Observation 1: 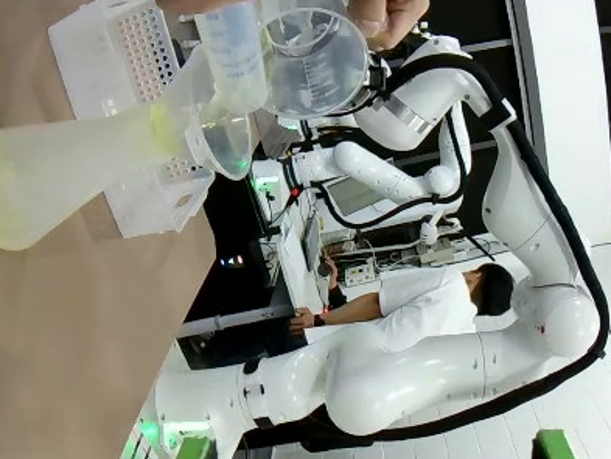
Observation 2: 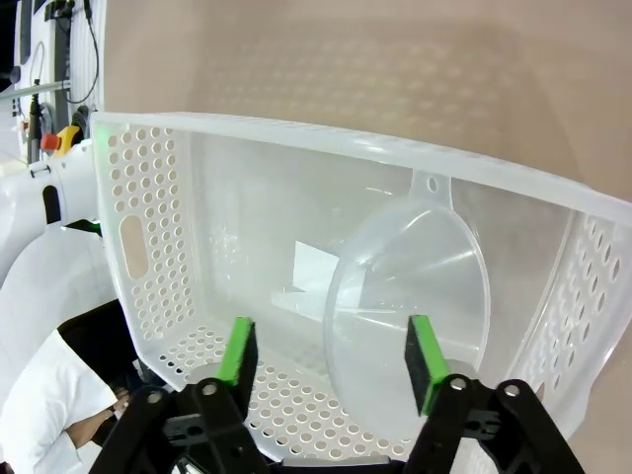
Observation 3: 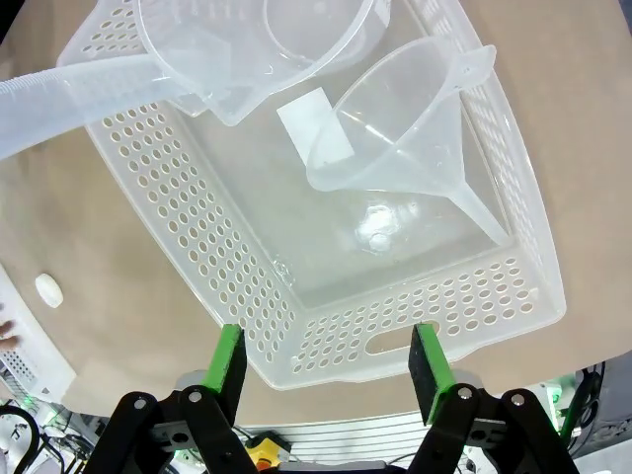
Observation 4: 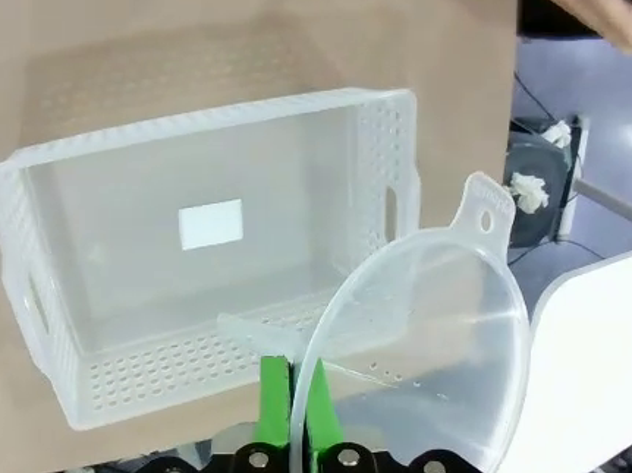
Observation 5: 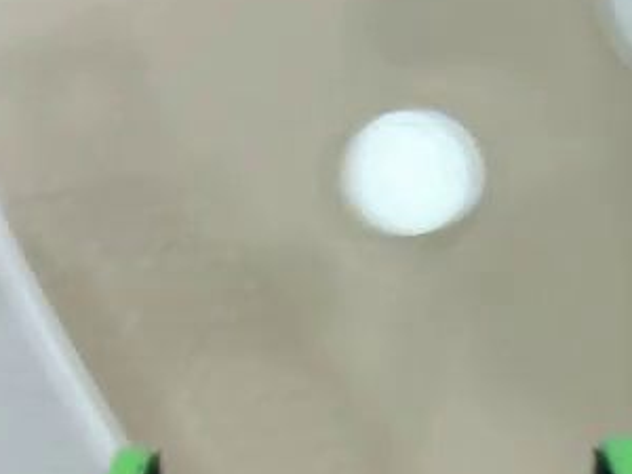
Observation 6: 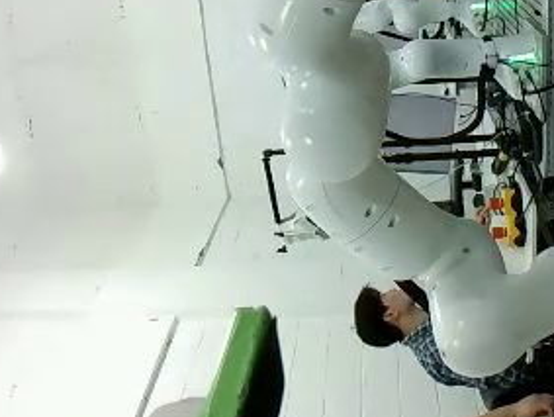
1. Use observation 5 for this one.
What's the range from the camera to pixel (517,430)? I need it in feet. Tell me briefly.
Close to 1 foot.
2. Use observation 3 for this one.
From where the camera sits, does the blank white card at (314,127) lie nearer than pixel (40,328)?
Yes.
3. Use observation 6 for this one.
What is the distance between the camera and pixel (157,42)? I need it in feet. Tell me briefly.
Looks like 15 feet.
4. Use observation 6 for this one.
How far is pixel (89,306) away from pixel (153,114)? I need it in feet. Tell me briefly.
About 5 feet apart.
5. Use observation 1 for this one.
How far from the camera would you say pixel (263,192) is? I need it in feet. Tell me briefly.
6 feet.
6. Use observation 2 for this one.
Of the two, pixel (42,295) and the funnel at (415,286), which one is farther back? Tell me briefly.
That would be pixel (42,295).
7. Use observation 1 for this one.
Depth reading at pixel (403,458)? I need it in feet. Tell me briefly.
It's 10 feet away.
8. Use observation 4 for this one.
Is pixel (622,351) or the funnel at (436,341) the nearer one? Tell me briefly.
The funnel at (436,341) is closest.
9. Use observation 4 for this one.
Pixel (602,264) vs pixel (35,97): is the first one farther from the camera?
Yes.
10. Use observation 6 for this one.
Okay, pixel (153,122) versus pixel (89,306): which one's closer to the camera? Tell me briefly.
Pixel (89,306) is nearer the lens.
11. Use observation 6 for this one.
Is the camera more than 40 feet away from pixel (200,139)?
No.
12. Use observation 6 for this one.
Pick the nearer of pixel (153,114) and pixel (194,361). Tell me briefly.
Pixel (194,361), it seems.
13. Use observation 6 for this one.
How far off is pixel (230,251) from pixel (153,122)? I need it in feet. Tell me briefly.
Estimated: 4 feet.
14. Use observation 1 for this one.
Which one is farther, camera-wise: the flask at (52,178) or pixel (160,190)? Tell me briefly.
Pixel (160,190) is deeper.
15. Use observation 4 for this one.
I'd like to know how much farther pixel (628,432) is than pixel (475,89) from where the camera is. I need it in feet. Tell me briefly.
Estimated 2 feet.
